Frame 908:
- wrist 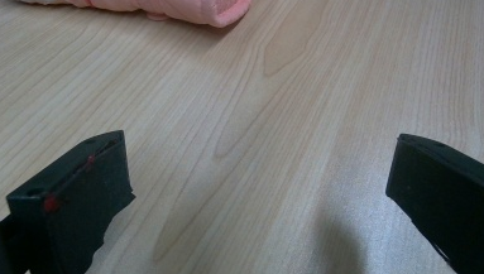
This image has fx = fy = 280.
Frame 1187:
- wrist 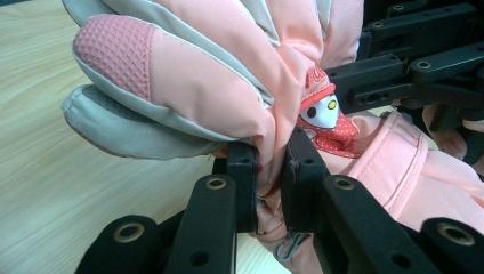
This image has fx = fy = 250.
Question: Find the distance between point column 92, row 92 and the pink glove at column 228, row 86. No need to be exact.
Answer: 4 cm.

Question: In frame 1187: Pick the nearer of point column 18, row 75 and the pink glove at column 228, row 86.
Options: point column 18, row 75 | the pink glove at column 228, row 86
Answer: the pink glove at column 228, row 86

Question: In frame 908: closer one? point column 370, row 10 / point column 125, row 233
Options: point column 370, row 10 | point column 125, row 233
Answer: point column 125, row 233

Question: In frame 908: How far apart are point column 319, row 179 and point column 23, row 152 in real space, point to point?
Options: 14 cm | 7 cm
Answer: 14 cm

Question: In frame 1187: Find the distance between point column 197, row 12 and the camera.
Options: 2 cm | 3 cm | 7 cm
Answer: 7 cm

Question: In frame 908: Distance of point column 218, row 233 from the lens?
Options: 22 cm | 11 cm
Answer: 11 cm

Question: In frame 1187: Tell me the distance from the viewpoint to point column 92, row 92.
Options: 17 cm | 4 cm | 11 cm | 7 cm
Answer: 7 cm

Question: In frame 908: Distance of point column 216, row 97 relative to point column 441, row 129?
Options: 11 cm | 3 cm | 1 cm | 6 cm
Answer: 11 cm

